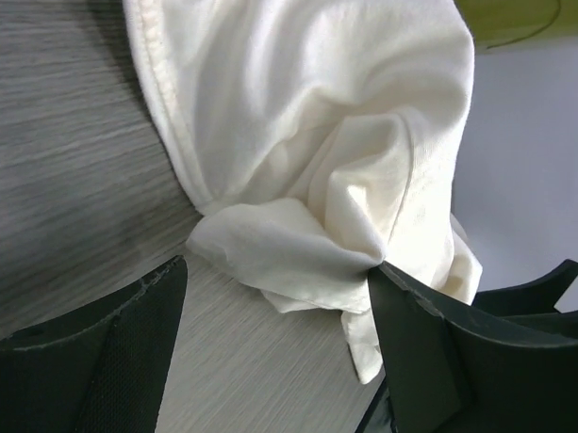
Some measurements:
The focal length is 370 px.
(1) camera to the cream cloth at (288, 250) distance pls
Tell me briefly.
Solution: Approximately 14.3 cm.
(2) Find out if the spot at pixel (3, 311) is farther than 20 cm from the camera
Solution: Nope
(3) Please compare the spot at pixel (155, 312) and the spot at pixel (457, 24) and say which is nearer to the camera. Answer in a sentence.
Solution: That would be the spot at pixel (155, 312).
